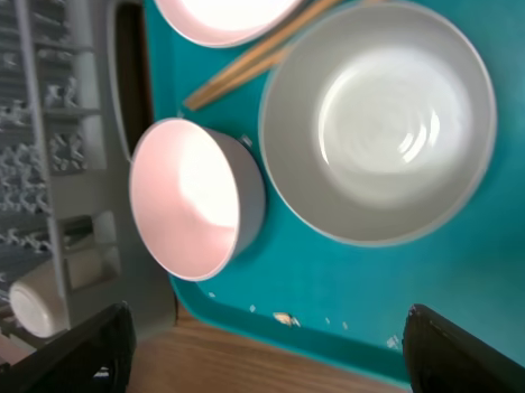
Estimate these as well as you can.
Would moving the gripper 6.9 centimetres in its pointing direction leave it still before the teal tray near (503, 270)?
Yep
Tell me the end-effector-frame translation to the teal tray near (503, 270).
Move 12.6 centimetres right, 4.9 centimetres down and 8.8 centimetres forward.
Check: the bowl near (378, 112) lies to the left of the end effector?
Nope
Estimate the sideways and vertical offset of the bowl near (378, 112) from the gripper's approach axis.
The alignment correction needed for the bowl near (378, 112) in the gripper frame is 6.6 centimetres right and 2.3 centimetres up.
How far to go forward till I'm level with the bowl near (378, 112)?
That'd be 14.7 centimetres.
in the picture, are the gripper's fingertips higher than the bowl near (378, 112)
Nope.
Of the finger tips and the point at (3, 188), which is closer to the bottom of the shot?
The finger tips are closer to the bottom edge than the point at (3, 188).
